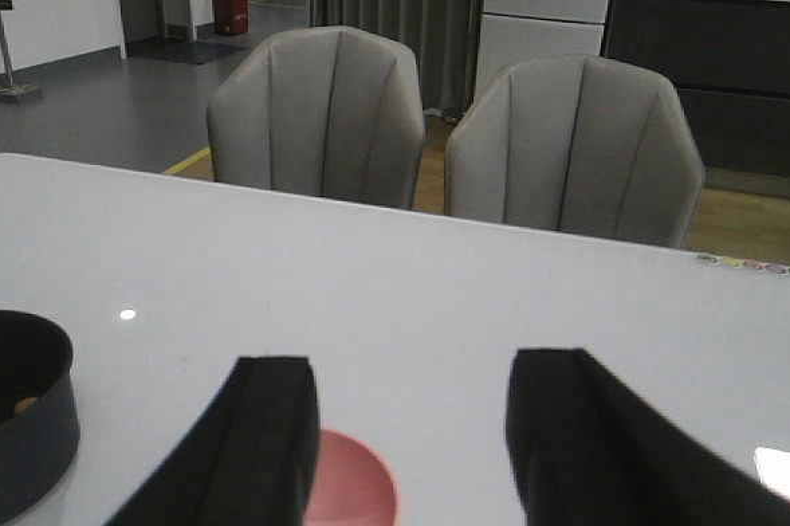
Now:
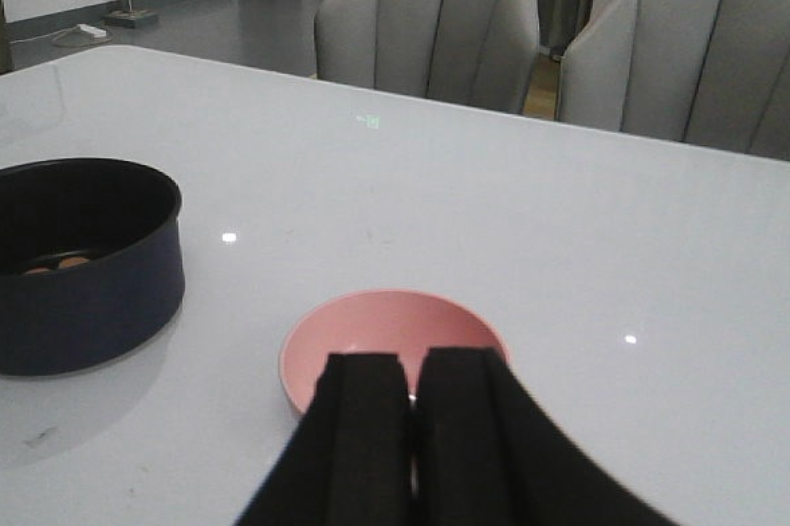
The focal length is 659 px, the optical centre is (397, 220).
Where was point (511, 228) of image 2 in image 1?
[402, 335]
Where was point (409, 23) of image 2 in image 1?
[301, 111]
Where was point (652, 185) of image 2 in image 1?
[528, 279]
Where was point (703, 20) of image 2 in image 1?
[567, 107]
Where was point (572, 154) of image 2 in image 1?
[456, 250]
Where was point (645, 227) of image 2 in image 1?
[523, 324]
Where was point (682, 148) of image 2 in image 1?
[557, 237]
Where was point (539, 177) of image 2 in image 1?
[427, 277]
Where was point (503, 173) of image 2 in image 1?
[394, 275]
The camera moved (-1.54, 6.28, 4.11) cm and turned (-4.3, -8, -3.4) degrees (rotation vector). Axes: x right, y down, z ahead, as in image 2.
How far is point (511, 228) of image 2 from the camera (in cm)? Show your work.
In image 1: (402, 335)
Lens distortion: small
With the camera's turn undone = (402, 335) rotated by (4.3, 8, 3.4) degrees = (489, 288)
Parallax in y = 288 − 228 = 60 px
Pixels from centre = 288 − 220 = 68 px
Depth = (focal length × move down − pixels from centre × move ahead) ÷ parallax = (659 × 6.28 − 68 × 4.11) ÷ 60 = (4138.52 − 279.48) ÷ 60 = 3859.04 ÷ 60 = 64.3 cm
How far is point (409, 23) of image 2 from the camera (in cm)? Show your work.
In image 1: (301, 111)
Lens distortion: small
With the camera's turn undone = (301, 111) rotated by (4.3, 8, 3.4) degrees = (401, 58)
Parallax in y = 58 − 23 = 35 px
Pixels from centre = 58 − 220 = -162 px
Depth = (focal length × move down − pixels from centre × move ahead) ÷ parallax = (659 × 6.28 − (-162) × 4.11) ÷ 35 = (4138.52 − (-665.82)) ÷ 35 = 4804.34 ÷ 35 = 137.3 cm
